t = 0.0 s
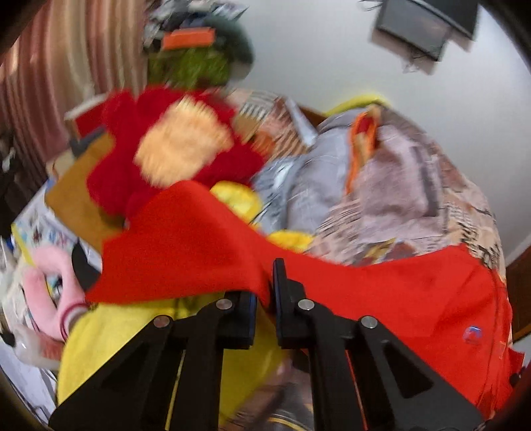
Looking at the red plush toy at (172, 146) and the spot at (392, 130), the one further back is the spot at (392, 130).
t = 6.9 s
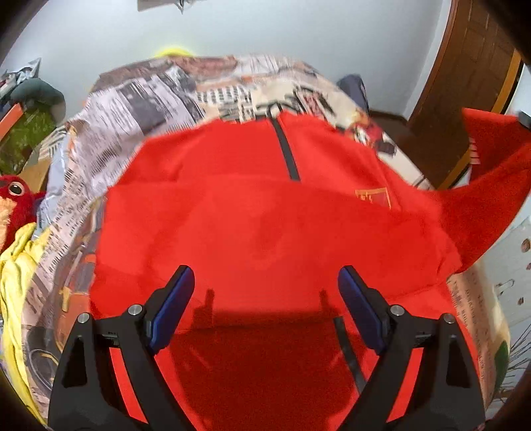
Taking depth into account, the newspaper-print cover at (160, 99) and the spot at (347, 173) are 39 cm apart.
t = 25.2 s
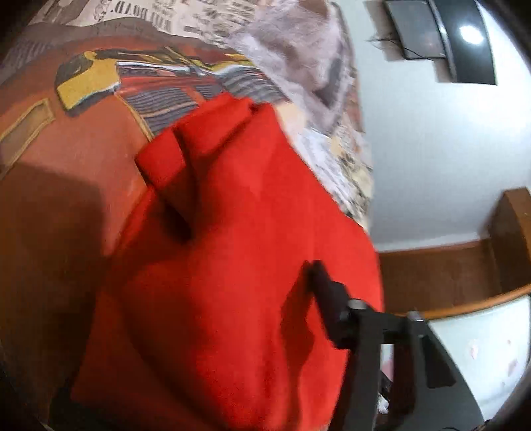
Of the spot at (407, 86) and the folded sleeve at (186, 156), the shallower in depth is the folded sleeve at (186, 156).
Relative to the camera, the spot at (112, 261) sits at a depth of 6 cm.
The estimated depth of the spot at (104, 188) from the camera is 6 cm.
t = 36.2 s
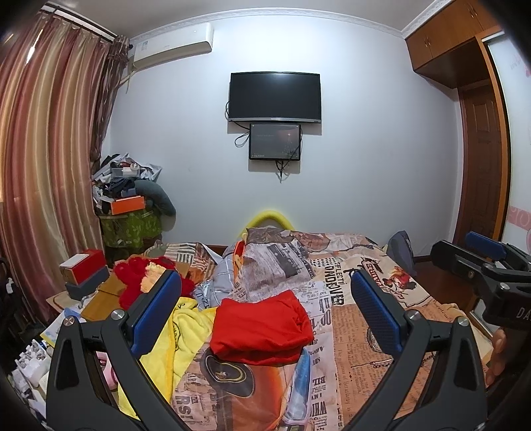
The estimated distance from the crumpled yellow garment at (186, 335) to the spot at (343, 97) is 180 cm.
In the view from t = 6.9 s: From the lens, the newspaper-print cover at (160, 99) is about 34 cm away.
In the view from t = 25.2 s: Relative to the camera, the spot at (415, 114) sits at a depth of 92 cm.
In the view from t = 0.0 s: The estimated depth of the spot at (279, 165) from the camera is 41 cm.
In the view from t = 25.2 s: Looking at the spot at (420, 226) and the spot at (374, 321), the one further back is the spot at (420, 226).
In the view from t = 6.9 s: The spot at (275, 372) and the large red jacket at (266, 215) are 15 cm apart.
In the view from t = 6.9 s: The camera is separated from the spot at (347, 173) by 25 cm.
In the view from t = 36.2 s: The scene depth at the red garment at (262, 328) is 41 cm.
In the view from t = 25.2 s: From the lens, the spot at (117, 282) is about 6 cm away.
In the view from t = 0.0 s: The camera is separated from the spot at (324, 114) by 63 cm.
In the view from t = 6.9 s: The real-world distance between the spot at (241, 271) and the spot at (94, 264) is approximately 22 cm.
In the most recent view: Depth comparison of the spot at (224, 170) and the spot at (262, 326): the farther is the spot at (224, 170).
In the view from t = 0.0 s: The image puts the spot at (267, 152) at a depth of 59 cm.
